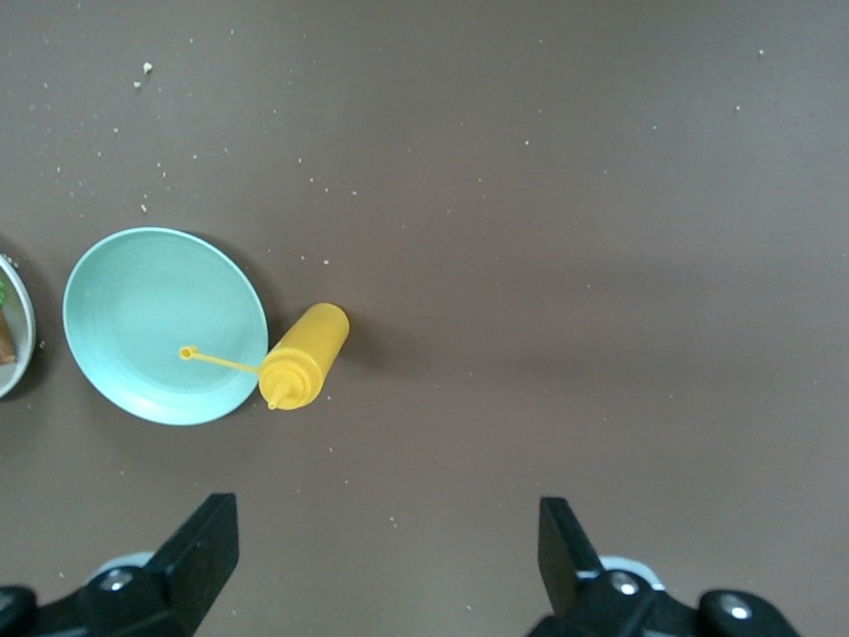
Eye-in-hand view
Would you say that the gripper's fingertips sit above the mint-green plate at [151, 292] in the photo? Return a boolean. False.
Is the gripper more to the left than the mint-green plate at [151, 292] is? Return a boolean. False
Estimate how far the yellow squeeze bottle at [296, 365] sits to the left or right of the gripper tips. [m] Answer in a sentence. To line the gripper up with the yellow squeeze bottle at [296, 365], it needs to move 0.082m to the left.
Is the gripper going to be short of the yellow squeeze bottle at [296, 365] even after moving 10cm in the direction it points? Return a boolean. True
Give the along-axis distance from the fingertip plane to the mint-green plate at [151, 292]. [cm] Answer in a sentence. Only counting the approach direction, the mint-green plate at [151, 292] is forward of the fingertip plane by 34.7cm.
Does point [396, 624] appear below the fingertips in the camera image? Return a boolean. True.
